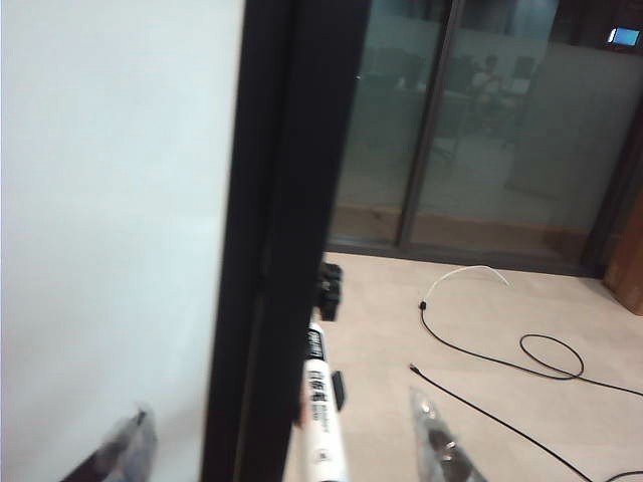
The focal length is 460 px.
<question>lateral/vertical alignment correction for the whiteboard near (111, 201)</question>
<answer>Left 69 mm; up 9 mm.</answer>
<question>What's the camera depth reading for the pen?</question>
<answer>About 185 mm.</answer>
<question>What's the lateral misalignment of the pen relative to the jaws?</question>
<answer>Right 6 mm.</answer>
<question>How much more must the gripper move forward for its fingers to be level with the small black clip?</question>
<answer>About 81 mm.</answer>
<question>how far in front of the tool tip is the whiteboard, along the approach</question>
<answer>About 81 mm.</answer>
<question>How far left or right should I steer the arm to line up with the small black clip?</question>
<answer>Right 8 mm.</answer>
